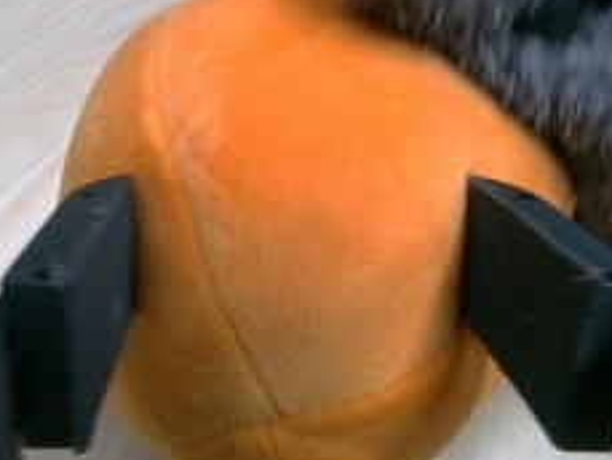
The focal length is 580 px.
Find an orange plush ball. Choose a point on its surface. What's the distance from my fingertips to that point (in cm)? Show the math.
Where the fingertips would meet: at (295, 218), depth ~ 11.4 cm
Orange plush ball: at (297, 132), depth ~ 9.0 cm
Ahead = object depth - fingertip depth = 9.0 - 11.4 = -2.4 cm
Right of the fingertips ~ -0.2 cm
Down from the fingertips ~ -1.5 cm
Distance = sqrt(ahead**2 + right**2 + down**2) = sqrt((-2.4)**2 + (-0.2)**2 + (-1.5)**2) = 2.8 cm
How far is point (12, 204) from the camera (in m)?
0.211
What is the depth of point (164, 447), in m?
0.094
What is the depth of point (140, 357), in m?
0.092
